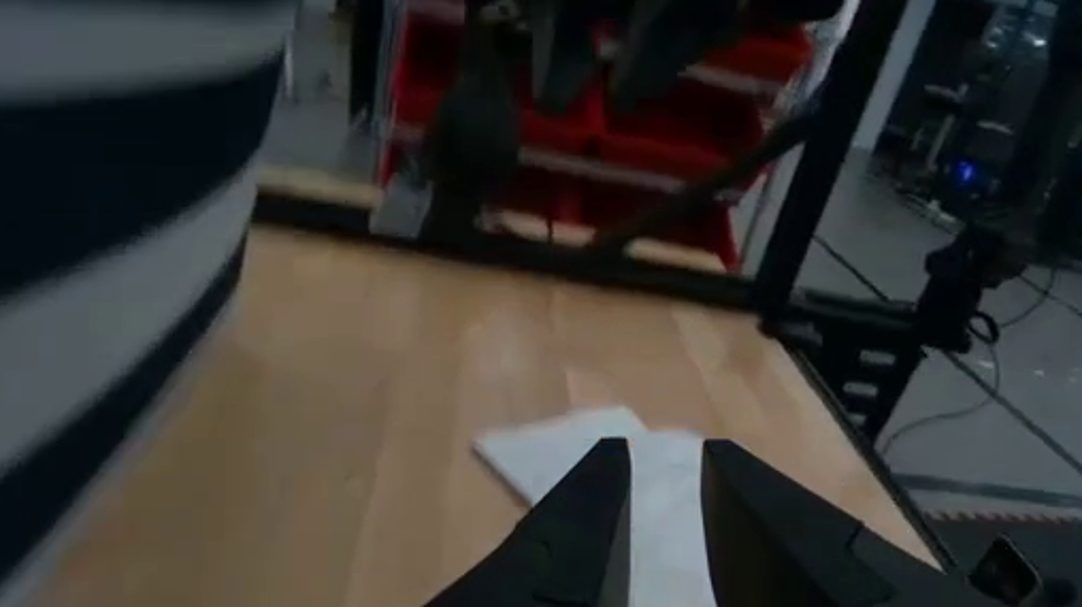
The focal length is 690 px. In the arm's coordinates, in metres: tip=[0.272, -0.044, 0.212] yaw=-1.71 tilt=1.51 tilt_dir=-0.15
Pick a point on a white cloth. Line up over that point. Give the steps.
White cloth: at (531, 452)
Spot straight below the gripper: below the image
Gap right in the image: about -0.013 m
Gap up in the image: about 0.295 m
Image right, in the arm's axes = (cos(yaw), sin(yaw)) = (cos(-1.71), sin(-1.71)) = (-0.139, -0.990)
Image up, in the arm's axes = (-sin(yaw), cos(yaw)) = (0.990, -0.139)
Move = gap right * image right + gap up * image up = -0.013 * (-0.139, -0.990) + 0.295 * (0.990, -0.139) = (0.294, -0.028) m
New position = tip + move = (0.272, -0.044) + (0.294, -0.028) = (0.566, -0.072) m
Length of the move = sqrt(0.294^2 + (-0.028)^2) = 0.295 m
Lined up before the move (within 0.02 m)? 0.295 >= 0.02, so no
